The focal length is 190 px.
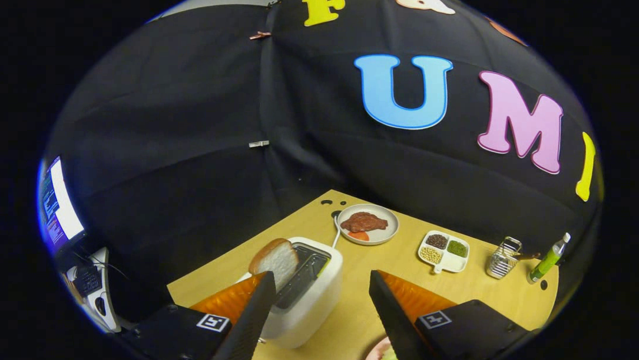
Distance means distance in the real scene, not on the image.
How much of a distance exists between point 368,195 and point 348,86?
1.668ft

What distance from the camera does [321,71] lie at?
0.683 meters

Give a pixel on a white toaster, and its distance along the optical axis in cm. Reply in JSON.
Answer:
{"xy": [310, 313], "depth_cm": 20.5}

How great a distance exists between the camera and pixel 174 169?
585mm

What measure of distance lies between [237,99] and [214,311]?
2.829 ft

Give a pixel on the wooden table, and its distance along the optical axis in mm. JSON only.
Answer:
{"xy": [472, 293], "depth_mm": 285}

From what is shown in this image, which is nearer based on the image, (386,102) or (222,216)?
(386,102)

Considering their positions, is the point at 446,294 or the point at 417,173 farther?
the point at 417,173

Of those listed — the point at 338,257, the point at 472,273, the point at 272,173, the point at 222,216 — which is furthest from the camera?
the point at 272,173

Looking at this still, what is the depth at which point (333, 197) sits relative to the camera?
0.828m

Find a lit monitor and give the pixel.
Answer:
(57, 207)

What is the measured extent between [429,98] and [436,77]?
0.091 meters

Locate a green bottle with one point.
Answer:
(548, 259)

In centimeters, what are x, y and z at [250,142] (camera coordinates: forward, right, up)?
(82.7, -31.1, 20.0)

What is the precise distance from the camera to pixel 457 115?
45.7 cm

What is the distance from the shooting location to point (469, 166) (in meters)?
0.487

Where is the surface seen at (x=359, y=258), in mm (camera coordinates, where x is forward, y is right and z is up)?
(472, 108, -241)

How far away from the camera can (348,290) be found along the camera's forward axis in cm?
37.4

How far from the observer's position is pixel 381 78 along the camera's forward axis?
1.831ft

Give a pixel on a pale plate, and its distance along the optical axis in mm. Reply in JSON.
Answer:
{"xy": [384, 234], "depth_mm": 555}

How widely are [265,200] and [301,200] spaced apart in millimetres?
186

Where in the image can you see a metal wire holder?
(503, 257)

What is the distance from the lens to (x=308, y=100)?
0.782m
